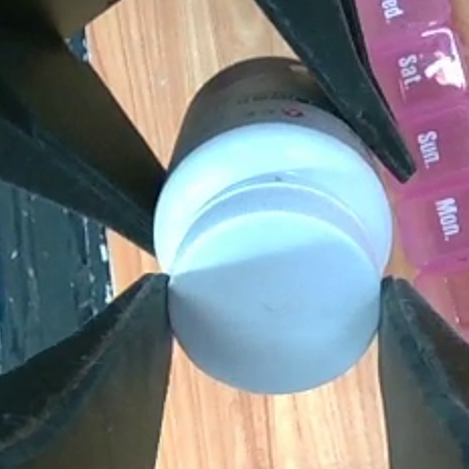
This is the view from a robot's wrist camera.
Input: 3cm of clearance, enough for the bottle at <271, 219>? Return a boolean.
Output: false
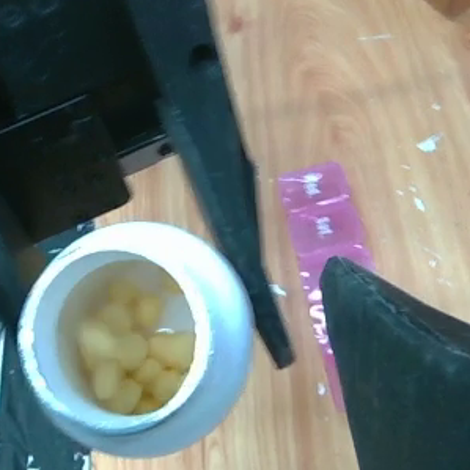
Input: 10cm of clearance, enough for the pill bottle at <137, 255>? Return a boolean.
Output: true
